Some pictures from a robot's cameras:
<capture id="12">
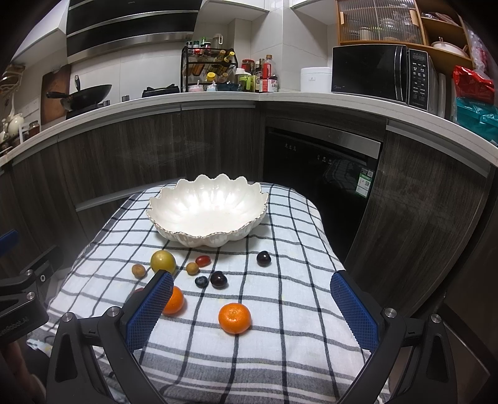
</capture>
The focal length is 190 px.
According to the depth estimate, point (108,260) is 322 mm from the camera.
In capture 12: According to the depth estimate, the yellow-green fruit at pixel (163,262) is 298 mm from the camera.
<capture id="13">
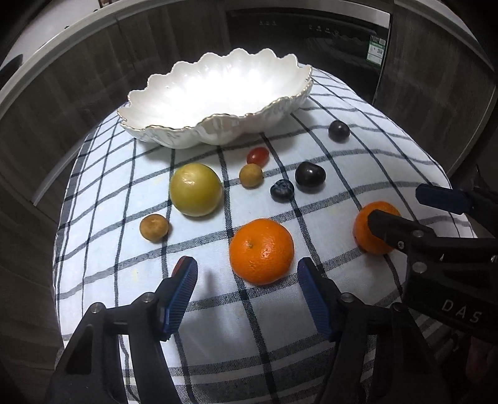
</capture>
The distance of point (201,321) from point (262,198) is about 123 mm.
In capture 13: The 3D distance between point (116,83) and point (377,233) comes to 744 mm.
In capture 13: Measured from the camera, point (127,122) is 191 mm away.
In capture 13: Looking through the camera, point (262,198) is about 182 mm away.
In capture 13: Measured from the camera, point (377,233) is 108 mm away.
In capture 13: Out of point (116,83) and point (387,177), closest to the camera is point (387,177).
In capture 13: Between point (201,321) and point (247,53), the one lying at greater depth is point (247,53).
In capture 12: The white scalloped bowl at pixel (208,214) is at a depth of 491 mm.
